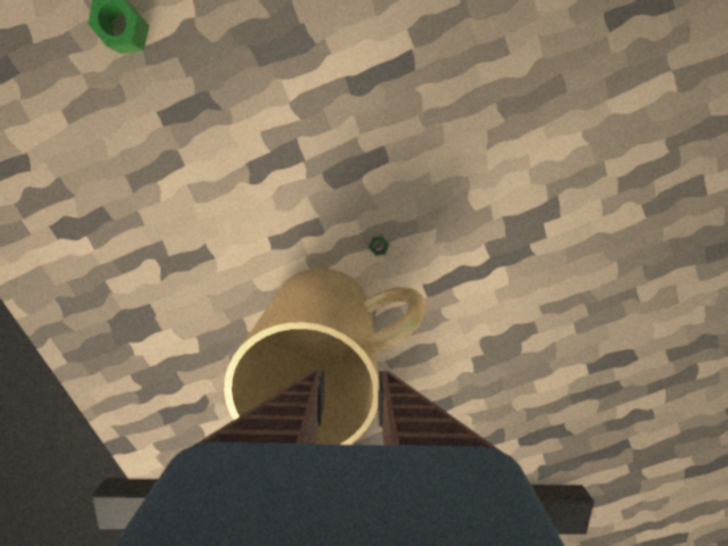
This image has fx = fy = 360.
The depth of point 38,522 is 50.3 in.
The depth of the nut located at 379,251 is 10.2 in.
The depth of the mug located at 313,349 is 11.0 in.
